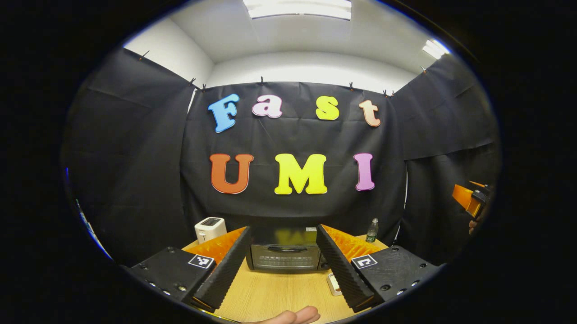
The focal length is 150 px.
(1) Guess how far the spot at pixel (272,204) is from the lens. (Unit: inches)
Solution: ~32.4 inches
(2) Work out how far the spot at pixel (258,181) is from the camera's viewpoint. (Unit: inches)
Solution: ~33.5 inches
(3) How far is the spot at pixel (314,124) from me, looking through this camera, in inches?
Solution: ~37.0 inches
